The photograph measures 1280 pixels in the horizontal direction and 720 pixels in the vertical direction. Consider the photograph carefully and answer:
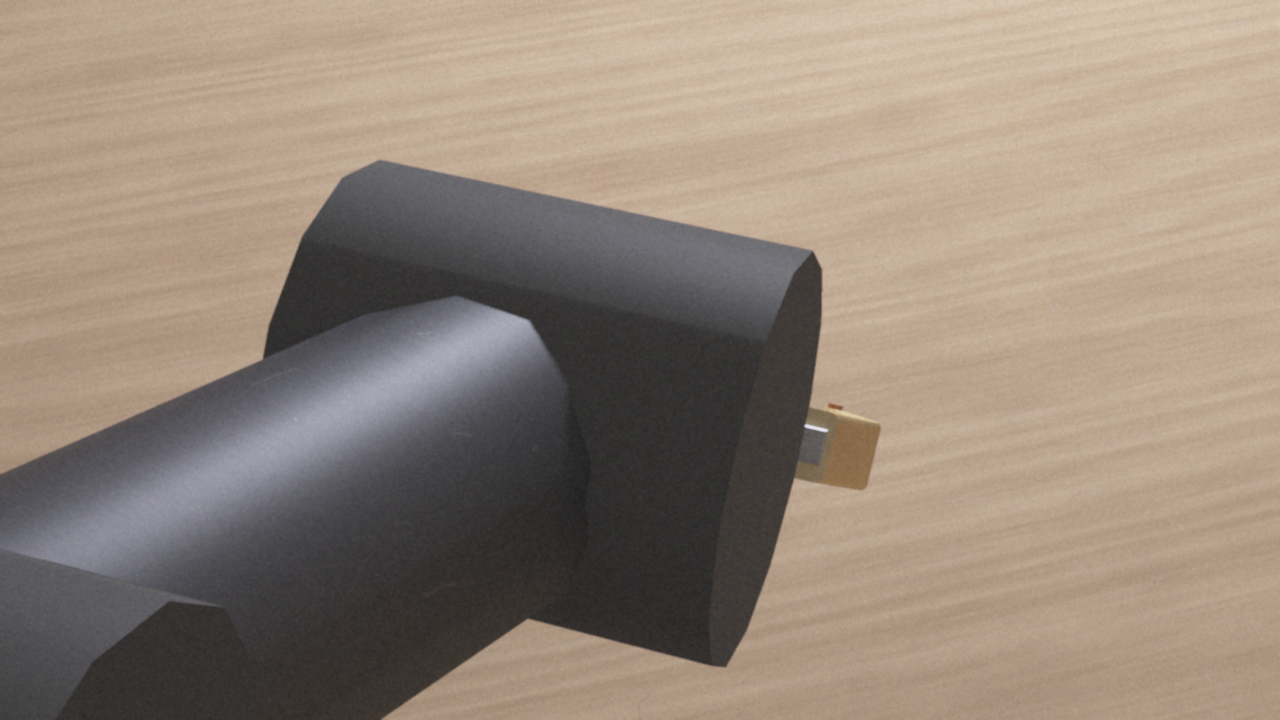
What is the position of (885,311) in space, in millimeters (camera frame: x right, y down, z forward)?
(120, -24, 1012)

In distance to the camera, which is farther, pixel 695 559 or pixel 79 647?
pixel 695 559

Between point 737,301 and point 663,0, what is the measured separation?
2.810ft

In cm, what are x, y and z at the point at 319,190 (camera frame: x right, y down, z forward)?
(-16.7, -8.8, 107.7)

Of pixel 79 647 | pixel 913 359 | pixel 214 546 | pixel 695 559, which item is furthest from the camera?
pixel 913 359

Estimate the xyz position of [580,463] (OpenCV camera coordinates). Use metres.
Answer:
(-0.011, 0.018, 0.369)

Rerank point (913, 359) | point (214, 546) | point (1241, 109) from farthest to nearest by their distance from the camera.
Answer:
point (1241, 109), point (913, 359), point (214, 546)

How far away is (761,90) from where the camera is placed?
1.15 metres

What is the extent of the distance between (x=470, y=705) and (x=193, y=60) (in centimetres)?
48.5

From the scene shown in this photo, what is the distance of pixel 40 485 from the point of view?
0.989 ft

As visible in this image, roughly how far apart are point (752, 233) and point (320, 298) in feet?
2.24

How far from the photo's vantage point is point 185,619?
10.60 inches

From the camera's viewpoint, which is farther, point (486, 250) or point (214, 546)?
point (486, 250)

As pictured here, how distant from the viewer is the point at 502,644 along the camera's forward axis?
85.7 cm

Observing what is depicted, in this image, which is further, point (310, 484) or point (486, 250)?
point (486, 250)

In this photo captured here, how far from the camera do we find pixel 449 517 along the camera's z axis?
1.115ft

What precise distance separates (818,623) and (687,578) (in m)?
0.50

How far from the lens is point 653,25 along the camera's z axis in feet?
3.91

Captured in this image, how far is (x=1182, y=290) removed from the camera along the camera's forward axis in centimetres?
102.5

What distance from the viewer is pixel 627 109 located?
1.13 m

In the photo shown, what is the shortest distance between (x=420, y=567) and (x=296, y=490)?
0.084 feet

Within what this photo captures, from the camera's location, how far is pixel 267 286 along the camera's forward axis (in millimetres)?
1020

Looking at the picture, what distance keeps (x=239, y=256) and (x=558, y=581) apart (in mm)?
694
